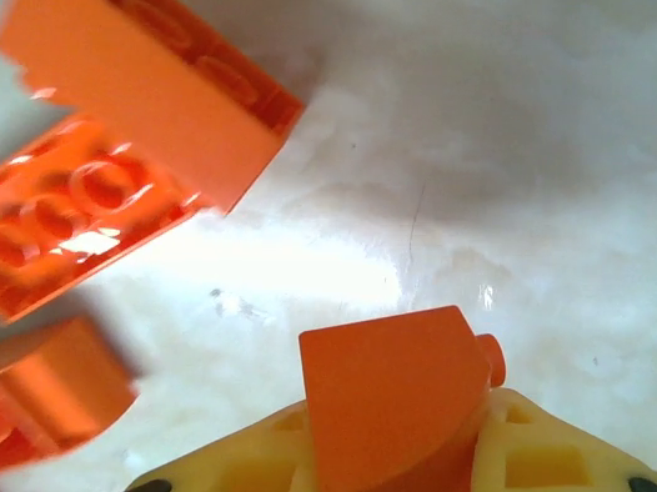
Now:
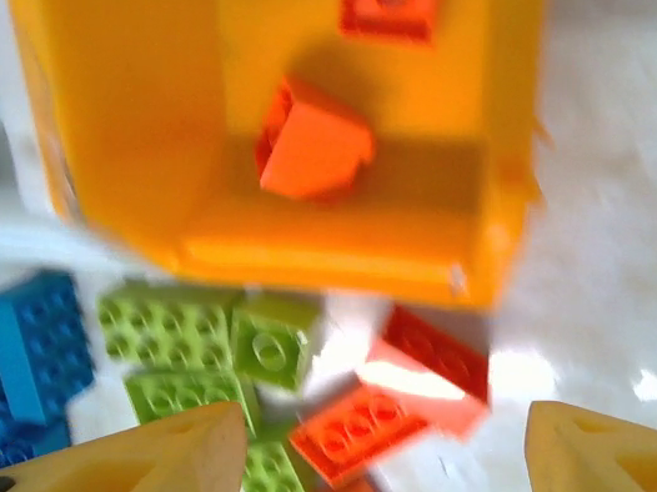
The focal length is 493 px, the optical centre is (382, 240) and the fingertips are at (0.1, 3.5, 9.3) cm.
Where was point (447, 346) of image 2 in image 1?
[222, 53]
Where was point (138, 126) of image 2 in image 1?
out of view
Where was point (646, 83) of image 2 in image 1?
out of view
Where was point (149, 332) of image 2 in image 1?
out of view
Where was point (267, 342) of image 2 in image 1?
out of view
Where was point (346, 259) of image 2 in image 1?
out of view
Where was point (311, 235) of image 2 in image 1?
out of view
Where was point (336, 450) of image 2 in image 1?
[15, 260]
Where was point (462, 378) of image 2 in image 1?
[245, 100]
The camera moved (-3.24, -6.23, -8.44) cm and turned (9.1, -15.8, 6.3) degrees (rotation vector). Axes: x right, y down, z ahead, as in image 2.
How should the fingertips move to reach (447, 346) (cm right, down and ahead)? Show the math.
Same point in image 1: (222, 53)
Lens distortion: small
With the camera's turn undone = (222, 53) rotated by (-9.1, 15.8, -6.3) degrees = (353, 155)
Disparity in y = 155 - 346 = -191 px
Pixels from centre = 155 - 240 = -85 px
Depth = (focal length * move down - pixels from centre * move ahead) / disparity = (493 * (-6.23) - (-85) * (-8.44)) / (-191) = (-3071.39 - 717.4) / (-191) = -3788.79 / (-191) = 19.8 cm
Right of the camera = (x - centre x) * depth / focal length = (447 - 382) * 19.8 / 493 = 2.6 cm
Down from the camera = (y - centre y) * depth / focal length = (346 - 240) * 19.8 / 493 = 4.3 cm
From the fingertips = (right, down, depth) - fingertips = (2.6, 4.3, 19.8) - (0.1, 3.5, 9.3) = (2.5, 0.8, 10.5) cm
Would closing now pinch that exact spot? no
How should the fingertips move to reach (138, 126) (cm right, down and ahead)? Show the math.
Same point in image 1: out of view, so can't triangulate
Estimated depth ~ 14.5 cm
Right of the camera = (x - centre x) * depth / focal length = (138 - 382) * 14.5 / 493 = -7.2 cm
Down from the camera = (y - centre y) * depth / focal length = (126 - 240) * 14.5 / 493 = -3.4 cm
From the fingertips = (right, down, depth) - fingertips = (-7.2, -3.4, 14.5) - (0.1, 3.5, 9.3) = (-7.3, -6.9, 5.2) cm
Would closing now pinch that exact spot? no
